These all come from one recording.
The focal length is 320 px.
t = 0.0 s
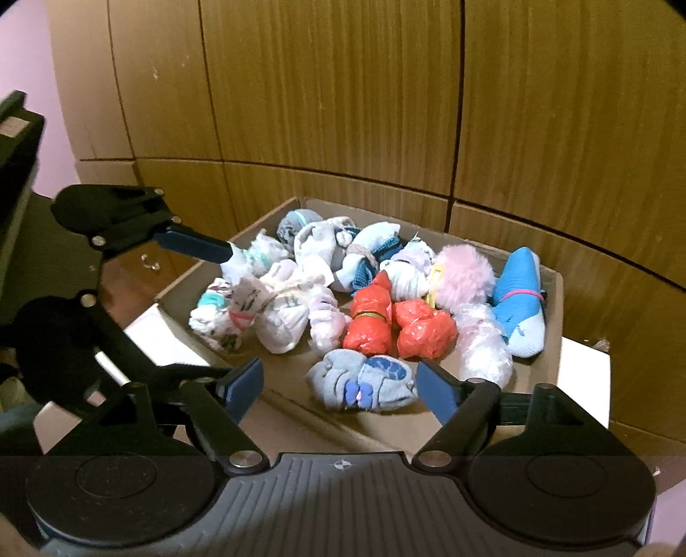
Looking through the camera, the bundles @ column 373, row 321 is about 242 millimetres away.
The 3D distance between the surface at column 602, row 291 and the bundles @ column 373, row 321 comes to 234 millimetres.
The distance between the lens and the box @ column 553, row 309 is 225 millimetres.
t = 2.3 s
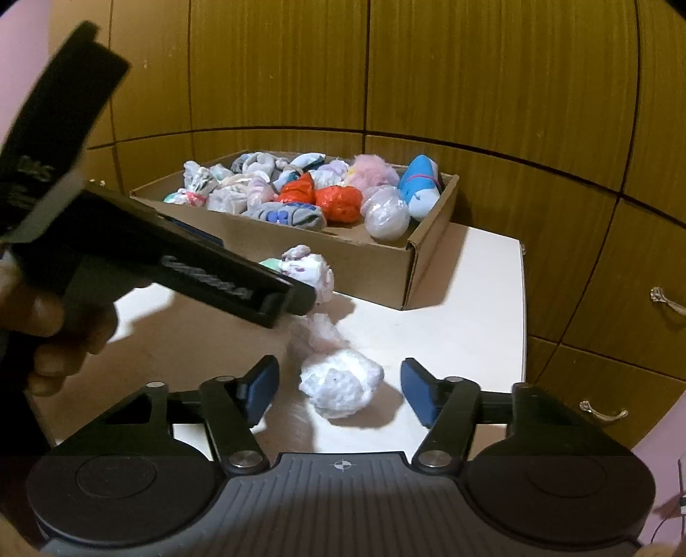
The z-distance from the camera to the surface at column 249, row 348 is 183 millimetres.
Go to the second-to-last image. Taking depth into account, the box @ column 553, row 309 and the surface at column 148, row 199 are 310 millimetres apart.
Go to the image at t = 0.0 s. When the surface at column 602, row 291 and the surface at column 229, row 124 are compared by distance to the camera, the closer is the surface at column 602, row 291.
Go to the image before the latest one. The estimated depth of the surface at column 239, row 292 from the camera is 240 millimetres.
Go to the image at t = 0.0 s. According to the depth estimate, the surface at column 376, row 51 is 222 millimetres from the camera.
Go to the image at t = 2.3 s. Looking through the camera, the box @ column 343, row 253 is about 204 millimetres away.
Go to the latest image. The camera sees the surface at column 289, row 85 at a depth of 354 millimetres.
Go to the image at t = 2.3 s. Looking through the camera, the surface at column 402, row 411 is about 149 millimetres away.
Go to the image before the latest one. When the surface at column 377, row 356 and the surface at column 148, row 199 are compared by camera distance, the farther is the surface at column 377, row 356.
